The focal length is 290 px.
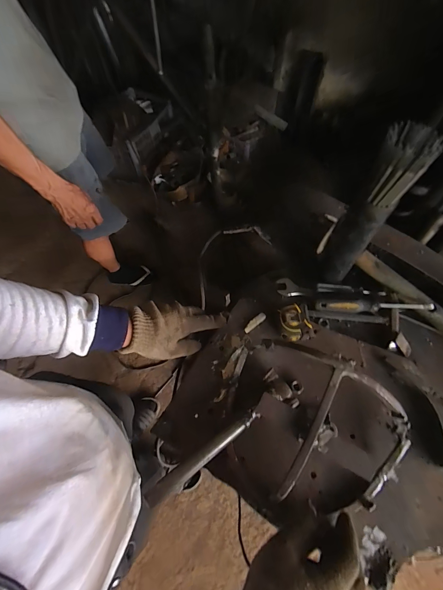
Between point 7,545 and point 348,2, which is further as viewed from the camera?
point 348,2

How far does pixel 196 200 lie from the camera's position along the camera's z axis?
5.021 ft

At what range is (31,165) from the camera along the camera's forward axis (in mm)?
588

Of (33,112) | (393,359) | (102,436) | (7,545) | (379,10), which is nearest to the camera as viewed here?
(7,545)

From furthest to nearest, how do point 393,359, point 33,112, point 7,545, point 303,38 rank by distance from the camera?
point 303,38, point 33,112, point 393,359, point 7,545

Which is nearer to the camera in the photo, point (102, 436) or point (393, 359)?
point (102, 436)

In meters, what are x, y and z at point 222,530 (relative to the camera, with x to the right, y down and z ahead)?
(0.005, 0.822, 1.043)

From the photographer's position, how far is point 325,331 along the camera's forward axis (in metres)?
0.507

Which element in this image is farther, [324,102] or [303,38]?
[324,102]

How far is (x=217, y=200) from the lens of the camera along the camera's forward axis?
1501 millimetres

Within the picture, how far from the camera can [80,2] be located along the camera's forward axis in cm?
97.3

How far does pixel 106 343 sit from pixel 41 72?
594 mm

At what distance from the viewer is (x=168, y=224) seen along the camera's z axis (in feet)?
5.196

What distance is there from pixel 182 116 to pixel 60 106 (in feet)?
3.406

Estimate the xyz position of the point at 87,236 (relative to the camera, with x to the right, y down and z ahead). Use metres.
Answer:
(-0.447, -0.196, 0.970)

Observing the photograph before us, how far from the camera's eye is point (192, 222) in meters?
1.547

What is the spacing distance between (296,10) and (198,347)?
1.687m

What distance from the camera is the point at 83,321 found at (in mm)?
369

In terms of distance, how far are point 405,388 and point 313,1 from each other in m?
1.711

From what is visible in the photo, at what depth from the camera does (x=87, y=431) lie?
1.036ft

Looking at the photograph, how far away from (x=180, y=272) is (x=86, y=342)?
46.04 inches

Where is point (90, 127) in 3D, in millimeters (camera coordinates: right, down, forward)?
(-429, -549, 943)

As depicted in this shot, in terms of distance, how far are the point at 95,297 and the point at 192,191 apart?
121.3 centimetres
